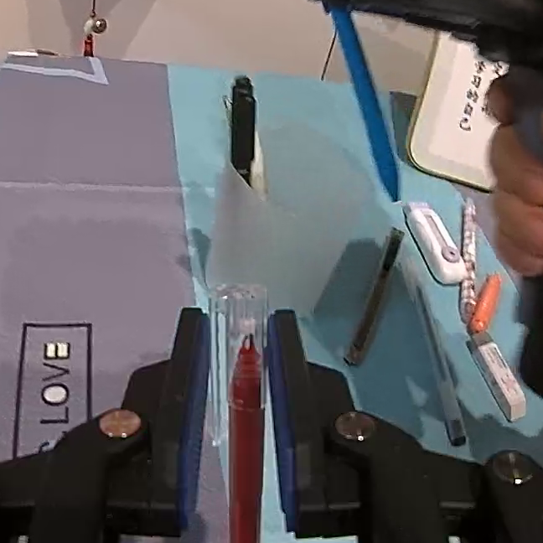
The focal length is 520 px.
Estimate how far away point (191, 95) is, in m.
0.474
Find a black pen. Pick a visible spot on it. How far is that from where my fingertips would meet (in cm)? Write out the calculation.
Where the fingertips would meet: pixel (243, 330), depth ≈ 13.1 cm
Black pen: pixel (242, 131), depth ≈ 23.6 cm
Forward = object depth - fingertip depth = 23.6 - 13.1 = 10.5 cm
Right of the fingertips ≈ -0.1 cm
Down from the fingertips ≈ -6.4 cm
Distance = √(forward² + right² + down²) = √(10.5² + (-0.1)² + (-6.4)²) = 12.3 cm
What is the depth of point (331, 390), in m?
0.091
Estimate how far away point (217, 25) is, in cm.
70.1
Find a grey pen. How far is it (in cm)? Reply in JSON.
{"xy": [439, 370], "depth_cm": 29.3}
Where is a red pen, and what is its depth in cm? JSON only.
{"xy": [244, 488], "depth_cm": 11.4}
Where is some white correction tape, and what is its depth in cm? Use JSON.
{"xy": [435, 240], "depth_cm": 36.6}
